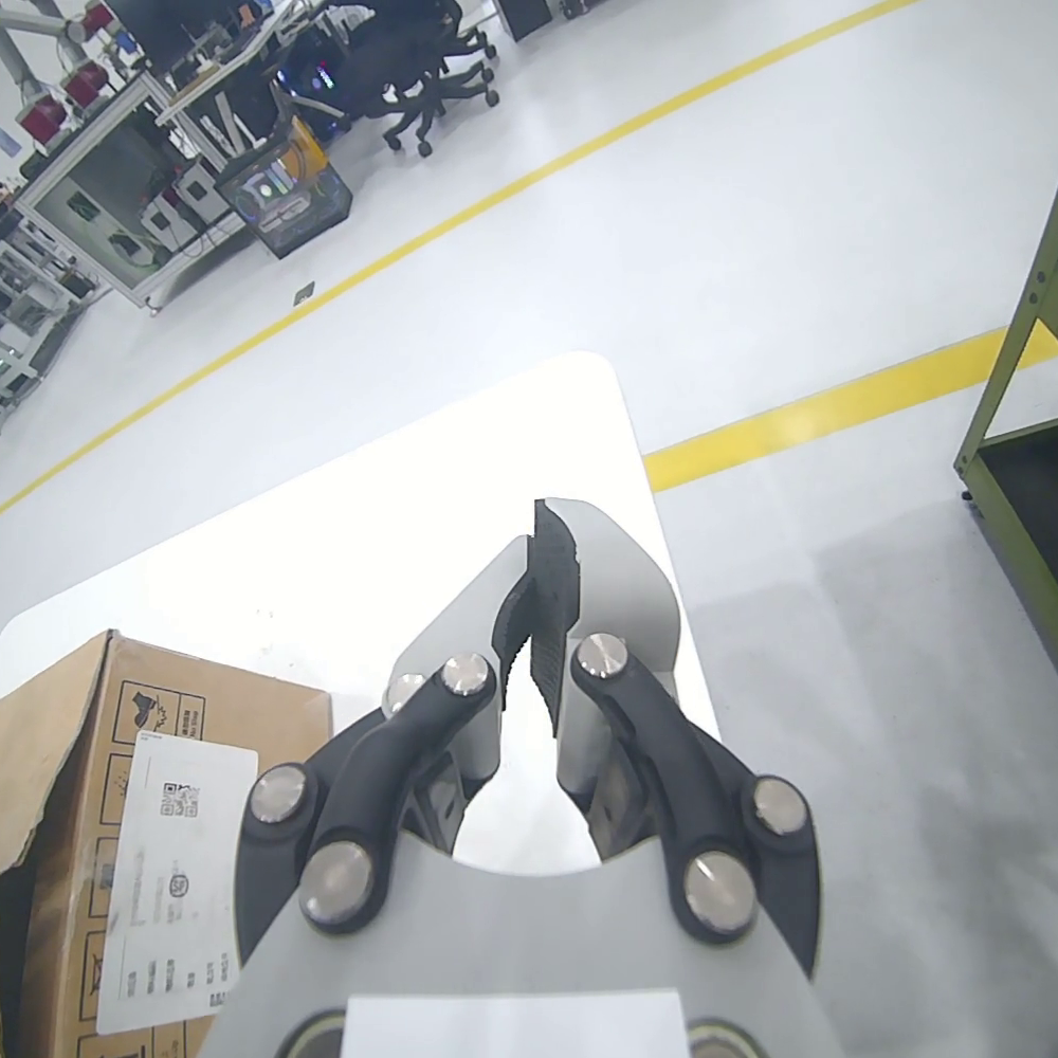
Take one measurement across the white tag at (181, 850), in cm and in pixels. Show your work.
Real size ≈ 12.8 cm
Opposite edges: (164, 1023), (192, 740)
Apparent size = √((192 − 164)² + (1023 − 740)²) = 284 px
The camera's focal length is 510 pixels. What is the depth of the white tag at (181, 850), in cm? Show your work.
Distance from the camera = focal length × real size / apparent size = 510 × 12.8 / 284 = 23.0 cm
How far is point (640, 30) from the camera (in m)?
2.09
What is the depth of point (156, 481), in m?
2.10
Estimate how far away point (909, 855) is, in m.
0.64
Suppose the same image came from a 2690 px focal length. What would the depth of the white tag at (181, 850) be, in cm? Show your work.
Distance from the camera = focal length × real size / apparent size = 2690 × 12.8 / 284 = 121.2 cm
